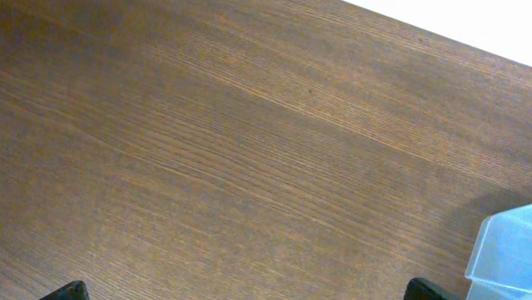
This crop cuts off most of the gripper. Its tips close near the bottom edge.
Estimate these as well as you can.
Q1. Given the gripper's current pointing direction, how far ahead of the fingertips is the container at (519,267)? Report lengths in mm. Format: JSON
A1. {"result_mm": 169}

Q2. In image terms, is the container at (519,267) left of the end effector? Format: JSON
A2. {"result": false}

